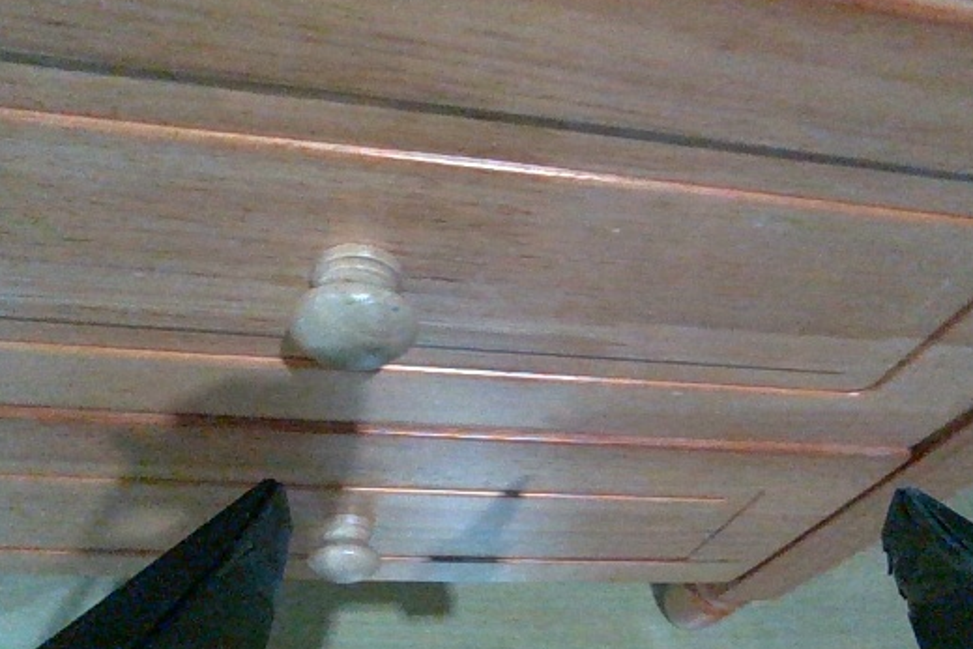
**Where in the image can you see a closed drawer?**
(668, 260)

